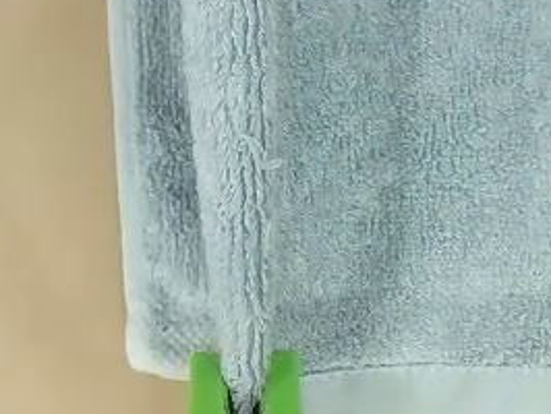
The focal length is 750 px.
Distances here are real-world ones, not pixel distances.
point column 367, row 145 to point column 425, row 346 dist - 0.056 m
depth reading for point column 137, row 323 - 0.203 m
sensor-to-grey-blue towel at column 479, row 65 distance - 0.176 m
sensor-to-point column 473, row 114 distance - 0.179 m
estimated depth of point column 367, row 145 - 0.182 m
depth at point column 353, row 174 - 0.183 m
